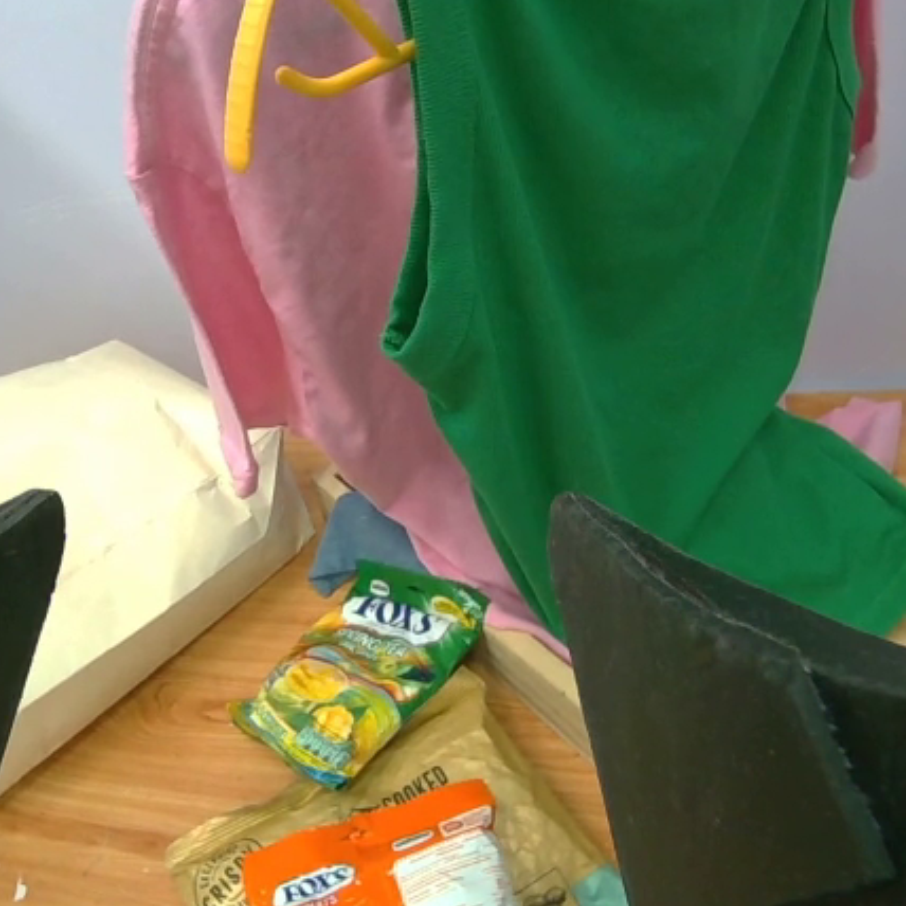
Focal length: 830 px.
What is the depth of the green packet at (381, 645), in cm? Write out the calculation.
Physical size ≈ 15.0 cm
Endpoints: (282, 754), (441, 581)
Size in the image = sqrt((441 - 282)^2 + (754 - 581)^2) = 235 px
Depth = focal length * physical size / size in the image = 830 * 15.0 / 235 = 53.0 cm
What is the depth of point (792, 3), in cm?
35.5
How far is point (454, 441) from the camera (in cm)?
38.7
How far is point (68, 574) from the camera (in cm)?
55.8
